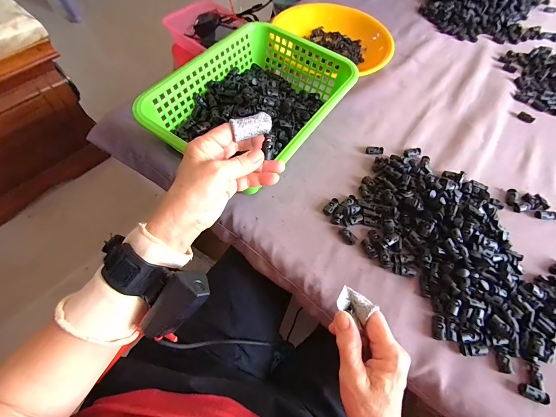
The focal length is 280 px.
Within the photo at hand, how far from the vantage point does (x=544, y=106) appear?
54.5 cm

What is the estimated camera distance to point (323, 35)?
2.013ft

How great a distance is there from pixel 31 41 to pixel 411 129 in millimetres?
851

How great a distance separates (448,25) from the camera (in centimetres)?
66.6

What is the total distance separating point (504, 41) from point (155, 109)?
78.2 centimetres

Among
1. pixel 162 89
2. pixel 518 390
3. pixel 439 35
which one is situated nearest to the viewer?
pixel 518 390

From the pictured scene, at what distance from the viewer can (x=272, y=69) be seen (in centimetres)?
53.2

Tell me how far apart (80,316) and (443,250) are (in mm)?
396

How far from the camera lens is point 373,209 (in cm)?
40.1

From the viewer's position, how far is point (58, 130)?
0.841m

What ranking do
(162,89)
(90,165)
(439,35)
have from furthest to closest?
(90,165), (439,35), (162,89)

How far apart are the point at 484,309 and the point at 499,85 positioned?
1.587 feet

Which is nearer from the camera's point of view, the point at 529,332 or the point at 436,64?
the point at 529,332

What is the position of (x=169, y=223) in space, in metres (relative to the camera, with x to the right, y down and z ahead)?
(-0.094, 0.013, 0.242)

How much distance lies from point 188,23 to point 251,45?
59.3 centimetres

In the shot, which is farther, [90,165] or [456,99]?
[90,165]

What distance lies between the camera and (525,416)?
30.1 cm

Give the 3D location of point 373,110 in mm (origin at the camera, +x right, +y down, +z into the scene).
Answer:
(176, -180, 516)

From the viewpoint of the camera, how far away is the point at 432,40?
2.107 ft

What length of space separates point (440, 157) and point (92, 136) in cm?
57.5

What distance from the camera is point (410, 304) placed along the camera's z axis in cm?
35.3

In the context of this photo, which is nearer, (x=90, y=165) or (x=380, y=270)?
(x=380, y=270)

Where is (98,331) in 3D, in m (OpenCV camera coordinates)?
(-0.154, 0.106, 0.242)
